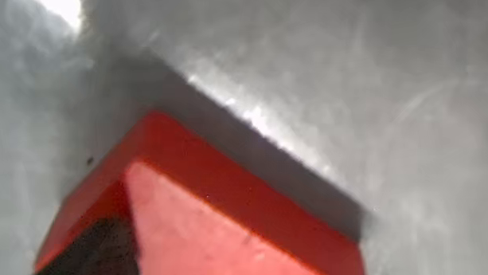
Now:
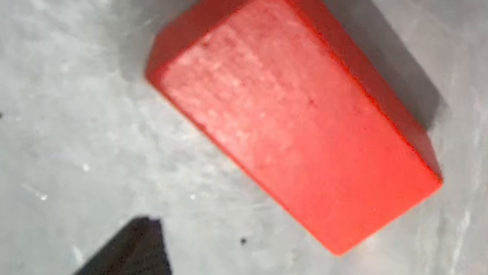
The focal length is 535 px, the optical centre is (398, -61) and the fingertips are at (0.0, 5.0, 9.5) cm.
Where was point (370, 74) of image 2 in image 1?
[275, 208]
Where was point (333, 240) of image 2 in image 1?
out of view
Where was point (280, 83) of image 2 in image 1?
[173, 243]
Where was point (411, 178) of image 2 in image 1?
out of view
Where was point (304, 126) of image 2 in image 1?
out of view
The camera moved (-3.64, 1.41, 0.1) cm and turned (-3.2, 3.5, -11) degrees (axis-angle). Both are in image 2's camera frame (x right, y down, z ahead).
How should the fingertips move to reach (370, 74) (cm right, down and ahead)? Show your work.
Same point in image 1: (275, 208)
Lens distortion: small
Without the rotation = (275, 208) rotated by (3.2, -3.5, 11) degrees = (197, 145)
Shift in x = 197 − 370 = -173 px
Pixels from centre = 197 − 398 = -201 px
Depth = (focal length × move right − pixels from centre × move ahead) ÷ shift = (535 × (-3.64) − (-201) × 0.1) ÷ (-173) = (-1947.4 − (-20.1)) ÷ (-173) = -1927.3 ÷ (-173) = 11.1 cm
Right of the camera ≈ -0.6 cm
Down from the camera ≈ 2.6 cm
Offset = (right, down, depth) − fingertips = (-0.6, 2.6, 11.1) − (0.0, 5.0, 9.5) = (-0.6, -2.4, 1.6) cm
If I closed now, would that point be between the fingertips? no
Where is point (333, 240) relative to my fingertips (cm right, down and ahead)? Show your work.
Same point in image 1: out of view, so can't triangulate
Estimated depth ≈ 11.6 cm
Right of the camera ≈ -1.4 cm
Down from the camera ≈ 6.1 cm
Offset = (right, down, depth) − fingertips = (-1.4, 6.1, 11.6) − (0.0, 5.0, 9.5) = (-1.4, 1.1, 2.1) cm
If I closed now, would that point be between the fingertips? no
